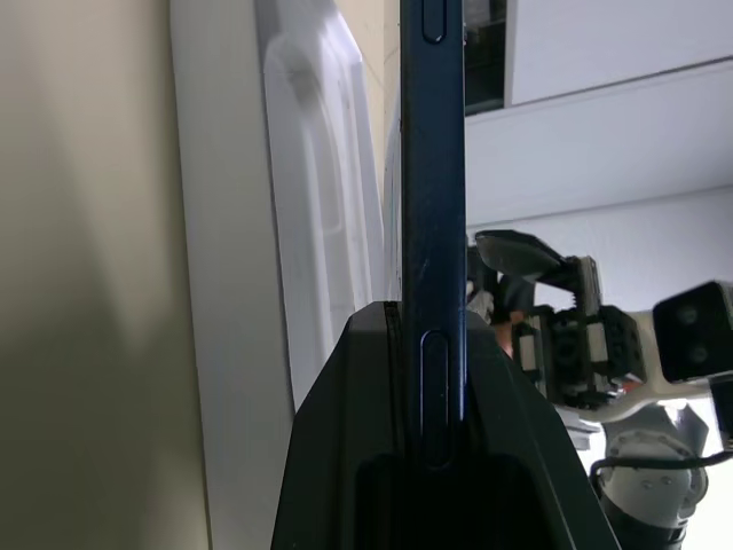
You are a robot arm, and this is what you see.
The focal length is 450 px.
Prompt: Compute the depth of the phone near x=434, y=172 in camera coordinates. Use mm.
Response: 66mm.

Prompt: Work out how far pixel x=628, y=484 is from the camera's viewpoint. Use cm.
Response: 28.8cm.

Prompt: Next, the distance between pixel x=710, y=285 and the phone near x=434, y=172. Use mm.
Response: 196mm.

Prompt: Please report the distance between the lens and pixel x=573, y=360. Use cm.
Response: 22.5cm.

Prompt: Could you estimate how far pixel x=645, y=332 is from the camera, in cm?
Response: 22.3cm.

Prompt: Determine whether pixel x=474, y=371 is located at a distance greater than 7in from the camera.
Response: No.

